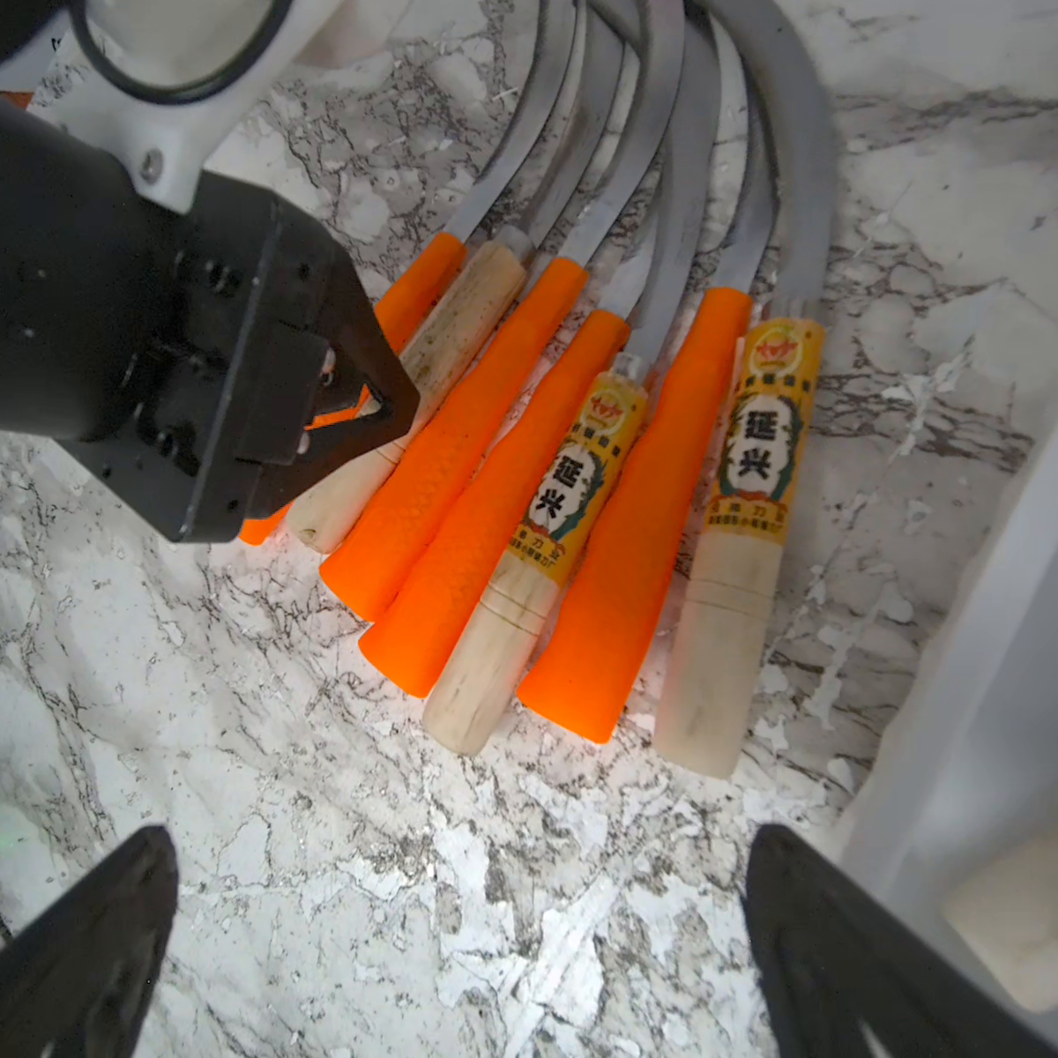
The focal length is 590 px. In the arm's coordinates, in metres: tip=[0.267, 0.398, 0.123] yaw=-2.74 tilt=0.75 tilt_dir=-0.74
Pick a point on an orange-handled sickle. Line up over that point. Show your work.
Orange-handled sickle: pixel (408, 644)
Where the gripper would land: (570, 756)
Gap right in the picture ~ -0.052 m
Gap up in the picture ~ 0.034 m
Picture right, in the arm's axes = (cos(yaw), sin(yaw)) = (cos(-2.74), sin(-2.74)) = (-0.920, -0.391)
Picture up, in the arm's axes = (-sin(yaw), cos(yaw)) = (0.391, -0.920)
Move = gap right * picture right + gap up * picture up = -0.052 * (-0.920, -0.391) + 0.034 * (0.391, -0.920) = (0.061, -0.011) m
Target = tip + move = (0.267, 0.398) + (0.061, -0.011) = (0.328, 0.387) m
Length of the move = sqrt(0.061**2 + (-0.011)**2) = 0.062 m
Already lined up (within 0.02 m)? 0.062 >= 0.02, so no
